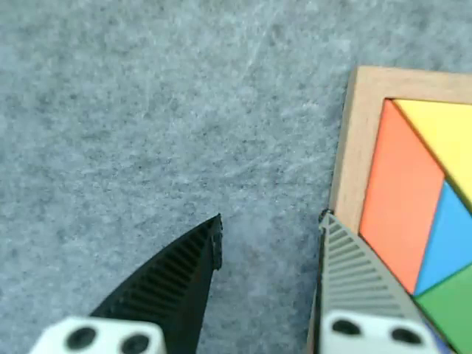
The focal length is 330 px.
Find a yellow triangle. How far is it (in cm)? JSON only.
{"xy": [443, 125], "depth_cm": 11.4}
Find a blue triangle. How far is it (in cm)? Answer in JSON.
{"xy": [448, 254], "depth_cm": 12.7}
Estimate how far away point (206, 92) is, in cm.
12.1
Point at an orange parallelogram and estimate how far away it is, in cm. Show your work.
Pixel: (405, 182)
Opposite edges: (366, 190), (436, 204)
Span in the image = √((436 - 366)² + (204 - 190)²) = 71 px
True span ≈ 2.6 cm
Depth = focal length · true span / span in the image = 330 · 2.6 / 71 = 12.1 cm
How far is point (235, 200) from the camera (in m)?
0.132
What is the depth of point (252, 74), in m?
0.120
